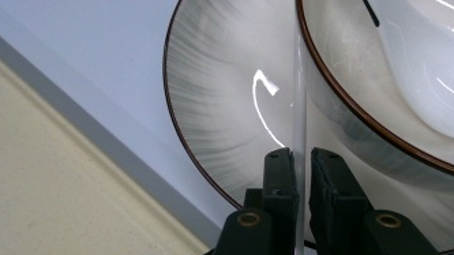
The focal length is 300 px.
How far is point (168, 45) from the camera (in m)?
0.132
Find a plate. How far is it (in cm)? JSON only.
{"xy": [232, 34], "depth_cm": 15.7}
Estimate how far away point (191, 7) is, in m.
0.142
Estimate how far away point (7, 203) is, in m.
0.142
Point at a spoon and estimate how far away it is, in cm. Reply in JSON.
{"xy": [445, 78], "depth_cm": 14.8}
